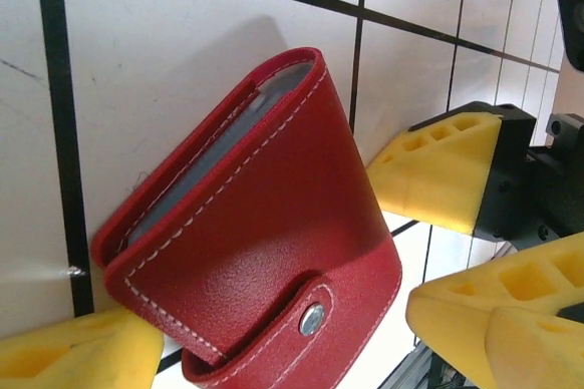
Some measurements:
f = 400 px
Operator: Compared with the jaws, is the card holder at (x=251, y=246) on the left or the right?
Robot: left
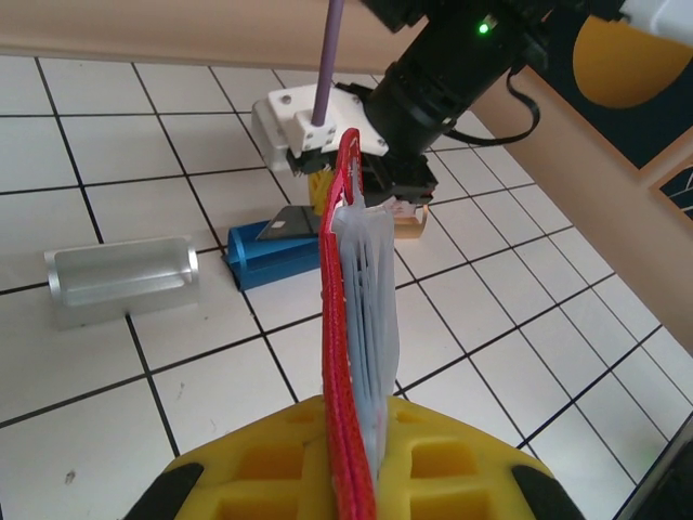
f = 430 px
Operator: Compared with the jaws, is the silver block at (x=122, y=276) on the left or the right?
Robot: left
